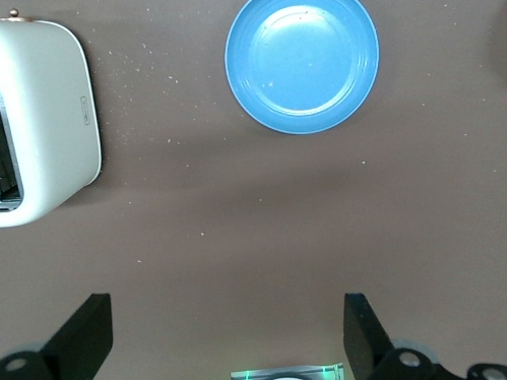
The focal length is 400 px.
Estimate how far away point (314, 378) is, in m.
0.683
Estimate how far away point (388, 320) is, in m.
0.646
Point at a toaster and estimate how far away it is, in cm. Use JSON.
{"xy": [14, 71], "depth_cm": 39.2}
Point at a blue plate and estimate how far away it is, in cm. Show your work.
Position in the image: (302, 56)
Opposite edges: (225, 55), (378, 55)
Apparent size = 378 − 225 = 153 px
Physical size ≈ 20.0 cm
Depth = focal length × physical size / apparent size = 400 × 20.0 / 153 = 52.3 cm
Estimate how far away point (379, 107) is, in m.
0.550
